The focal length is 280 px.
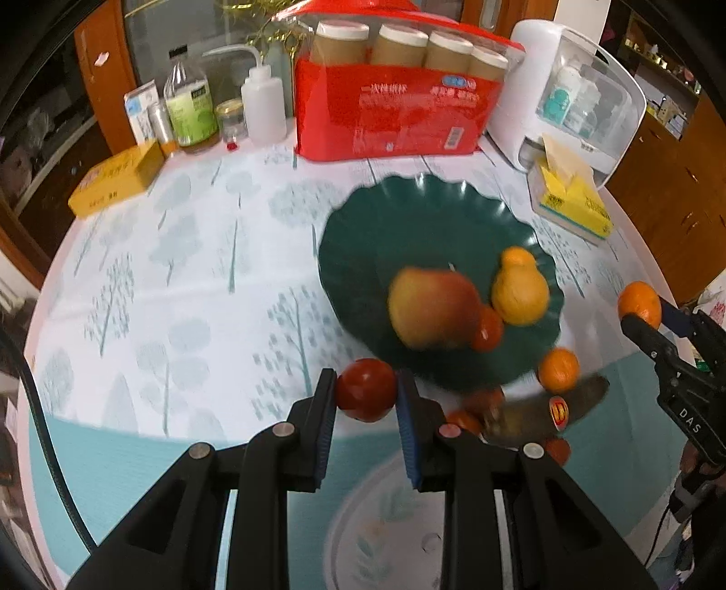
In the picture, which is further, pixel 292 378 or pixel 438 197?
pixel 438 197

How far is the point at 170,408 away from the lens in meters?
0.178

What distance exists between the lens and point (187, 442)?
16.8 cm

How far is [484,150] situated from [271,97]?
35.7 cm

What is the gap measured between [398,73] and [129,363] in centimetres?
40.0

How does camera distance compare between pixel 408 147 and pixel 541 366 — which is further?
pixel 408 147

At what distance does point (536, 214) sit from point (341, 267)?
295 mm

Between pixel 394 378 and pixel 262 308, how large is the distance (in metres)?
0.152

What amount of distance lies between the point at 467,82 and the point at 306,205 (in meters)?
0.257

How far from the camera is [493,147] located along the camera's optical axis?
411mm

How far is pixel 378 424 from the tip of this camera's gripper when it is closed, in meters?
0.079

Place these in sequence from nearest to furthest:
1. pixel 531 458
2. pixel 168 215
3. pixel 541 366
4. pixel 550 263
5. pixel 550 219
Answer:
pixel 531 458 → pixel 541 366 → pixel 550 263 → pixel 168 215 → pixel 550 219

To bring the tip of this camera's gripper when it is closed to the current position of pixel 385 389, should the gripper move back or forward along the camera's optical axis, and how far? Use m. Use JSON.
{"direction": "back", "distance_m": 0.020}

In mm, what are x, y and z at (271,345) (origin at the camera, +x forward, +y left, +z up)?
(213, 72, -30)

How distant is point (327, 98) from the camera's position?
23.9cm

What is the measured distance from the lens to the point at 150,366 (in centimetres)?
19.2

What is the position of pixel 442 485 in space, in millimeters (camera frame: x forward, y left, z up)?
(66, -23, -51)

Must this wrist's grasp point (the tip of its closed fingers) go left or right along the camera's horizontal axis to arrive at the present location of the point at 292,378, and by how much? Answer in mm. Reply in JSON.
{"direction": "left", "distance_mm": 51}

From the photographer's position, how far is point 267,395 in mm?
194

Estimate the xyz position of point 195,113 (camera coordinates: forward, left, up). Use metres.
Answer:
(0.287, 0.250, 0.292)

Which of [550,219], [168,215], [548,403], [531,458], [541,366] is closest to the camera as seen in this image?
[531,458]

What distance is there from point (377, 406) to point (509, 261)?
8.05 inches

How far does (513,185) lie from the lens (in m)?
0.353

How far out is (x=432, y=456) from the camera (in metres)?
0.071

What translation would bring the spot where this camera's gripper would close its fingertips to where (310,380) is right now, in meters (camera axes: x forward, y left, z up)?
(0.072, 0.038, -0.020)

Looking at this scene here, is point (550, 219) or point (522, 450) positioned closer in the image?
point (522, 450)

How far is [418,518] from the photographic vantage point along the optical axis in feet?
0.513
